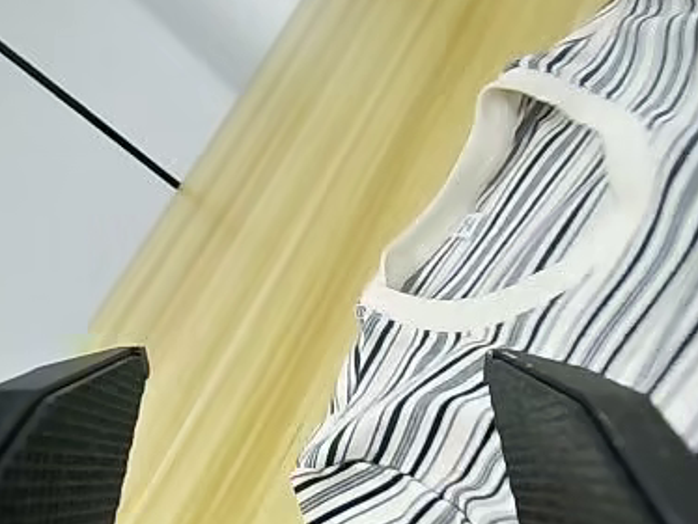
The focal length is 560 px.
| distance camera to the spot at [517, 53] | 15.4 in. |
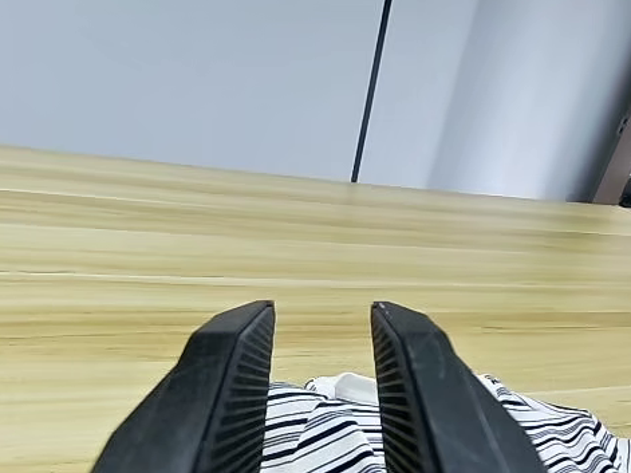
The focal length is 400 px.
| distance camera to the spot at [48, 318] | 13.3 in. |
